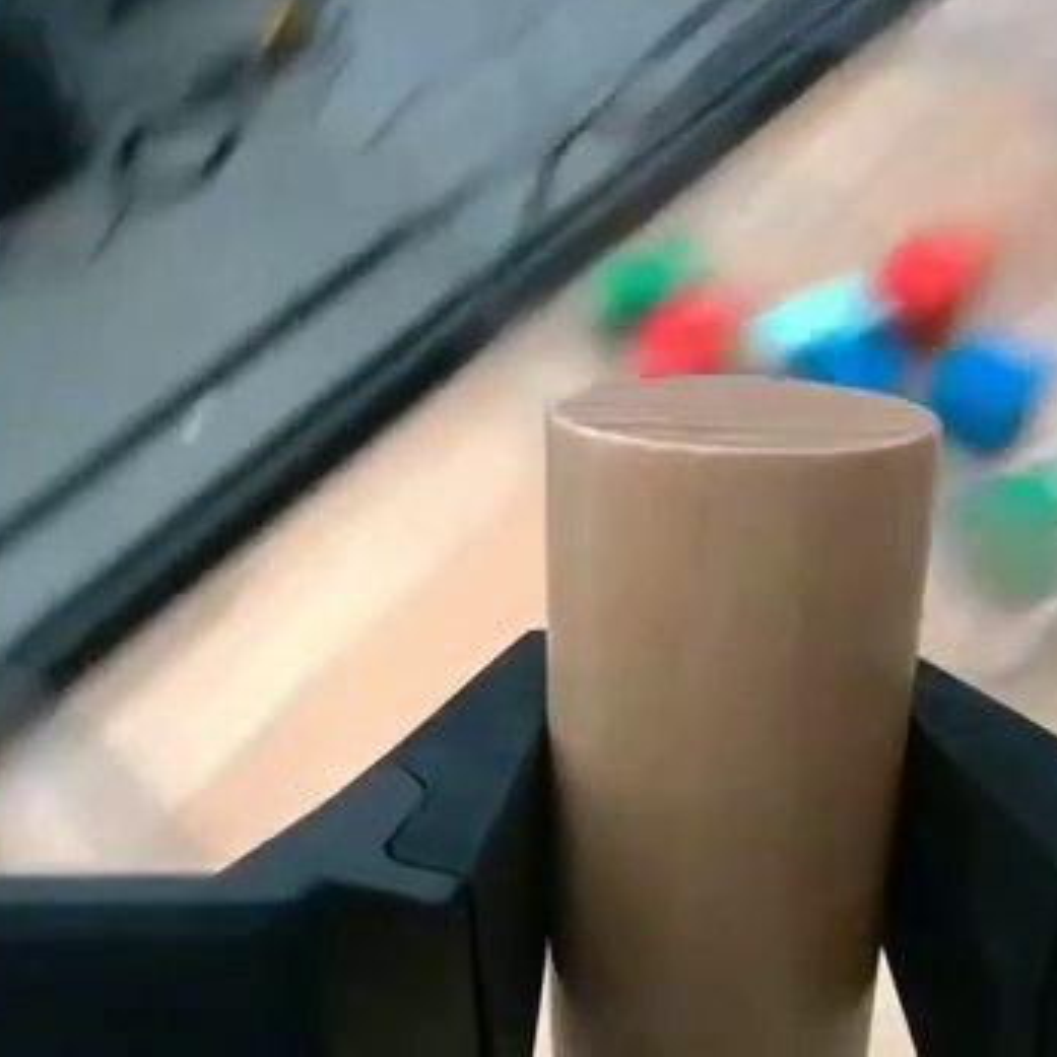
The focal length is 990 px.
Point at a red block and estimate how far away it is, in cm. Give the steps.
Location: (689, 327)
Opposite edges: (635, 332), (735, 332)
Size in the image = 735 - 635 = 100 px
Physical size ≈ 3.6 cm
Distance = focal length * physical size / size in the image = 990 * 3.6 / 100 = 35.6 cm
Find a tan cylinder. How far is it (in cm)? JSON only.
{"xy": [744, 488], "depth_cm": 6.9}
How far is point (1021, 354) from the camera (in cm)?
32.2
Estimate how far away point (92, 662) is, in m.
0.34
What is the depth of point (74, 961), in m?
0.04
